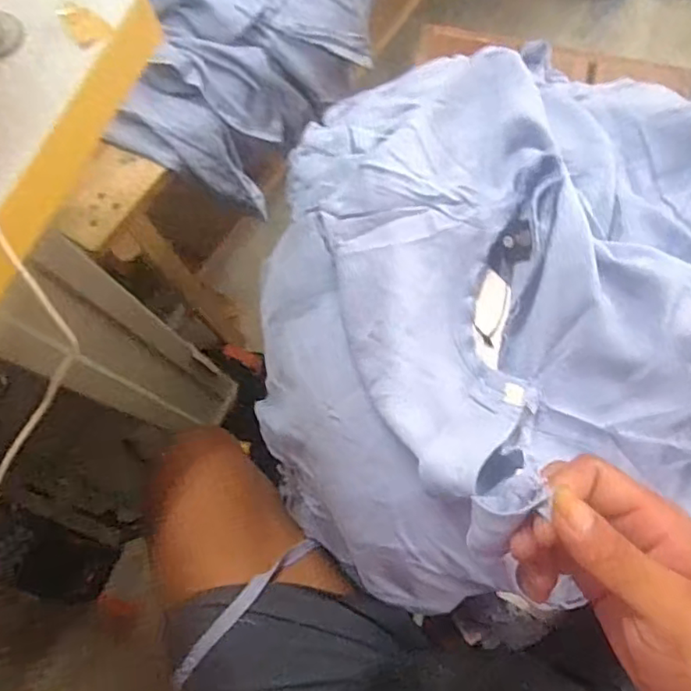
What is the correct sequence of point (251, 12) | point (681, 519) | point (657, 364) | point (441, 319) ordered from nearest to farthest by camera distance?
point (681, 519) < point (657, 364) < point (441, 319) < point (251, 12)

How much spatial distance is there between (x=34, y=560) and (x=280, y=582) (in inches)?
28.70

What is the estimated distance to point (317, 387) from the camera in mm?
414

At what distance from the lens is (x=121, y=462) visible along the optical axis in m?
1.066

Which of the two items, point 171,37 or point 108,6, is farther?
point 171,37

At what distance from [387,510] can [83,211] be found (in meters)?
0.490

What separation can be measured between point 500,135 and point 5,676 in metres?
1.077

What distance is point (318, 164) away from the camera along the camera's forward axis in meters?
0.522

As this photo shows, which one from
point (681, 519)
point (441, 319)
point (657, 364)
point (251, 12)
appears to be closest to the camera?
point (681, 519)

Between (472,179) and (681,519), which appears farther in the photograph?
(472,179)

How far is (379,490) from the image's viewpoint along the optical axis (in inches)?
15.34

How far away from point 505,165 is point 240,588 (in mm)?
383

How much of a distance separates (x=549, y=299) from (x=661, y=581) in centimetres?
18.5

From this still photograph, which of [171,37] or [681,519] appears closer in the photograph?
[681,519]

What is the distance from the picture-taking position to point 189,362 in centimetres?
83.8

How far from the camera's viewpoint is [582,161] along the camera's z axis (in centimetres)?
38.8

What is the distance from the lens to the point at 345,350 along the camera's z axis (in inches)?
15.95

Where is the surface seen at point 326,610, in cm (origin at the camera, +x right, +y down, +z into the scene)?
(-1.4, 21.8, 47.6)

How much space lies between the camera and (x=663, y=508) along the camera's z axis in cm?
24.6

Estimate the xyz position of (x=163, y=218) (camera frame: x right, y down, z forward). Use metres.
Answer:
(-0.299, -0.207, 1.055)

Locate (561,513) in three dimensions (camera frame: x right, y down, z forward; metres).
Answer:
(0.094, 0.073, 0.244)

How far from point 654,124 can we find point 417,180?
0.514 ft

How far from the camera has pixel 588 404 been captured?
35.5cm
